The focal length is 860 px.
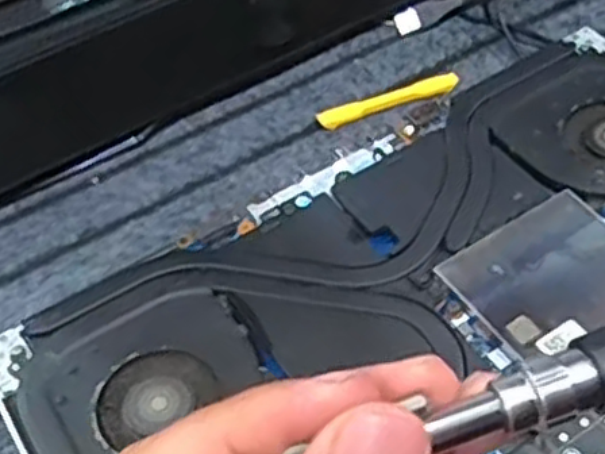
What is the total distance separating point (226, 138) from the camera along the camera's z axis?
0.464 meters

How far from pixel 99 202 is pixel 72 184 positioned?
0.021 meters

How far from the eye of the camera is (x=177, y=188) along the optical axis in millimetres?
444

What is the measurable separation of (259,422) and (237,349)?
0.674 ft

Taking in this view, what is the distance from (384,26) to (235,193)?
15.0 cm

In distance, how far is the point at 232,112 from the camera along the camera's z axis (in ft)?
1.565

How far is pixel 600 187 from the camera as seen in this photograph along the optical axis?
1.285 ft

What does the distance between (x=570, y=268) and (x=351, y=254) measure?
0.309ft

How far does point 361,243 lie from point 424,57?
0.160 metres

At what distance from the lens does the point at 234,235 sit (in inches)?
15.52

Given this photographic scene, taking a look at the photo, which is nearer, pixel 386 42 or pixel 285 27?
pixel 285 27

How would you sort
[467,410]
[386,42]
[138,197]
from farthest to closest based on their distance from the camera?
[386,42]
[138,197]
[467,410]

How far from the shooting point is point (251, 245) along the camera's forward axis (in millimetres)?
387

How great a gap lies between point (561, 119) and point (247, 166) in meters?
0.160

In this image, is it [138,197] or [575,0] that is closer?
[138,197]

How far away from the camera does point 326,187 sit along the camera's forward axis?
40.8cm

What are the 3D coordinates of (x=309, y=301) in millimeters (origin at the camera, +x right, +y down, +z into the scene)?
(3, 32, 363)

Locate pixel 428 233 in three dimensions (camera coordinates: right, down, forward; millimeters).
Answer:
(57, 3, 382)

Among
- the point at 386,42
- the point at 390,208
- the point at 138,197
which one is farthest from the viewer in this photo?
the point at 386,42

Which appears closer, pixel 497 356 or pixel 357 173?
pixel 497 356

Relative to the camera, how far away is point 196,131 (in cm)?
46.8

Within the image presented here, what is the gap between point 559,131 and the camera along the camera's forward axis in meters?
0.414

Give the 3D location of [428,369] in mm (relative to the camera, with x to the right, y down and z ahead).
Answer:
(23, 26, 153)
